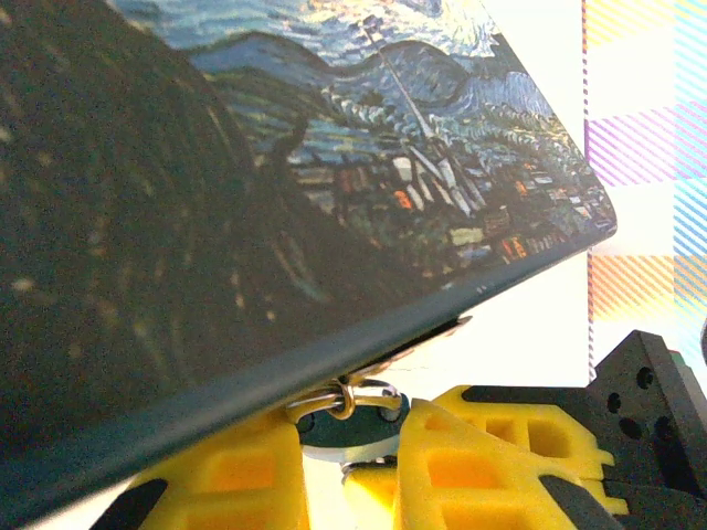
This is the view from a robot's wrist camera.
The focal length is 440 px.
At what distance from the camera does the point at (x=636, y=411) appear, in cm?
12.2

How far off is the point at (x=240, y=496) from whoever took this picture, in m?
0.059

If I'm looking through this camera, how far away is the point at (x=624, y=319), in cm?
55.6

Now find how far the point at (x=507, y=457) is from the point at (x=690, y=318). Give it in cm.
58.5

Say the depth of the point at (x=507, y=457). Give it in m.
0.068

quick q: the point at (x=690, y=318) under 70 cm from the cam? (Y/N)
Y.

